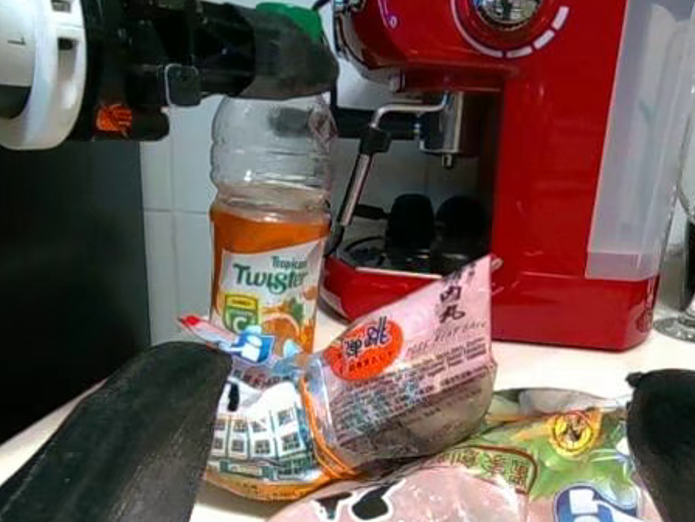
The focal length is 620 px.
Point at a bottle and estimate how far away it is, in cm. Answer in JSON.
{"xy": [272, 146], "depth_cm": 26.0}
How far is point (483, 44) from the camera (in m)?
0.401
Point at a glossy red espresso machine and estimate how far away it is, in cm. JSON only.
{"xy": [551, 69], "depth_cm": 40.1}
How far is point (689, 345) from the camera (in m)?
0.476
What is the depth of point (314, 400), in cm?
21.3
